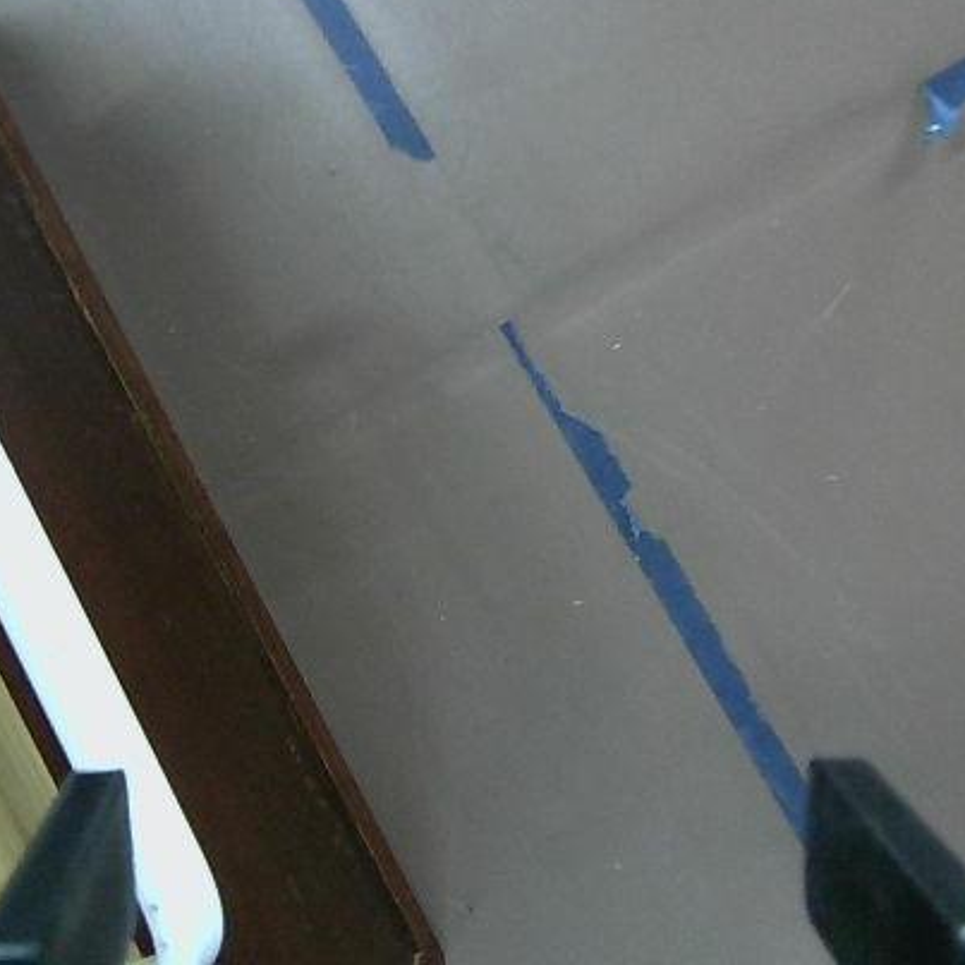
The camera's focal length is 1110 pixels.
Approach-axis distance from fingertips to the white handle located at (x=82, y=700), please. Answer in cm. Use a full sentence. In the gripper's forward direction, the gap from the tips to the white handle located at (x=82, y=700) measures 2.9 cm.
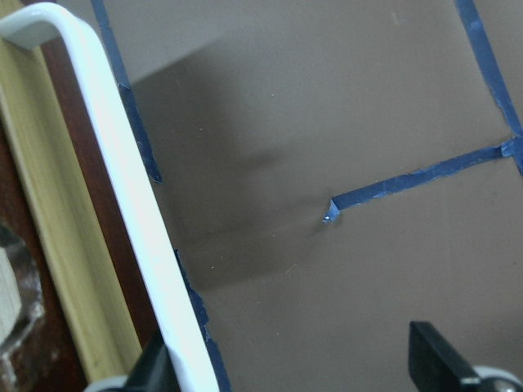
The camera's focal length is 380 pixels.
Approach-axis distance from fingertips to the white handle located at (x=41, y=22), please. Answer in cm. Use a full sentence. In the gripper's forward direction, the gap from the tips to the white handle located at (x=41, y=22) measures 1.5 cm.
